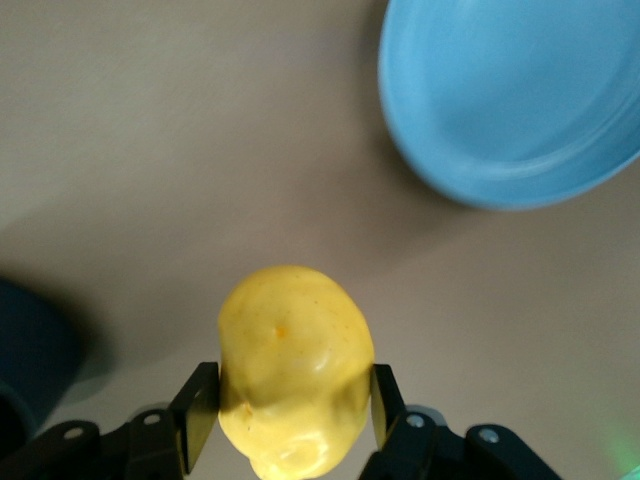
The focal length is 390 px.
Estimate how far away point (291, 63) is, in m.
0.250
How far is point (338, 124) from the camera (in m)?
0.268
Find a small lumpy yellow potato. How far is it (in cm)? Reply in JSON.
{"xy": [296, 344], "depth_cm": 13.9}
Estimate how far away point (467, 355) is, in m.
0.370
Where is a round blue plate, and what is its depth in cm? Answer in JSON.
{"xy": [510, 97], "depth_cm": 25.6}
